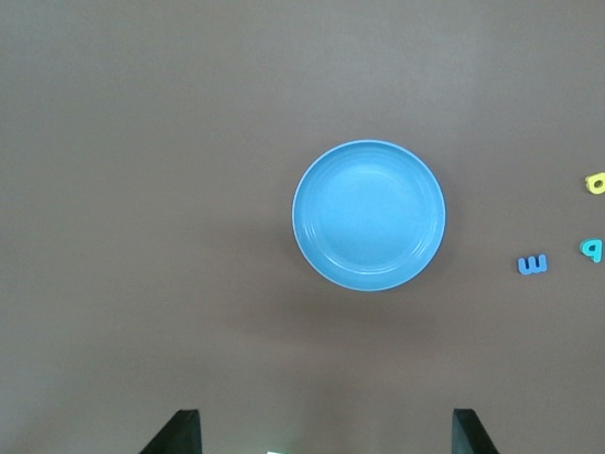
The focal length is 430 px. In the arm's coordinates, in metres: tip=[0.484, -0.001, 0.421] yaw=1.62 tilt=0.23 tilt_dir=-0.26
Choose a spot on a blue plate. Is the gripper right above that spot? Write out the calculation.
Blue plate: pixel (369, 202)
Going straight down, the gripper lands at: (368, 206)
Gap right in the picture ≈ 0.001 m
Gap up in the picture ≈ 0.007 m
Picture right, in the arm's axes = (cos(yaw), sin(yaw)) = (cos(1.62), sin(1.62)) = (-0.049, 0.999)
Picture up, in the arm's axes = (-sin(yaw), cos(yaw)) = (-0.999, -0.049)
Move = gap right × picture right + gap up × picture up = 0.001 × (-0.049, 0.999) + 0.007 × (-0.999, -0.049) = (-0.007, 0.001) m
Goal = tip + move = (0.484, -0.001) + (-0.007, 0.001) = (0.477, 0.000) m
Length of the move = √((-0.007)² + 0.001²) = 0.007 m
Lined up (within 0.02 m)? 0.007 < 0.02, so yes
